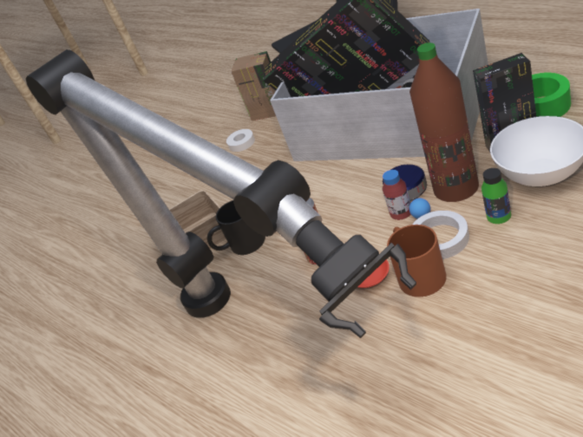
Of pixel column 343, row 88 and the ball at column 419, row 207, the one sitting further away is pixel column 343, row 88.
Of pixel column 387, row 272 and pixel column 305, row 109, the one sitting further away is pixel column 305, row 109.
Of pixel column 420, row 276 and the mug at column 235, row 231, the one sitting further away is the mug at column 235, row 231.
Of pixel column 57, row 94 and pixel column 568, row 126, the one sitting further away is pixel column 568, row 126.
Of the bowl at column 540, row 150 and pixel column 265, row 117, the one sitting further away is pixel column 265, row 117.
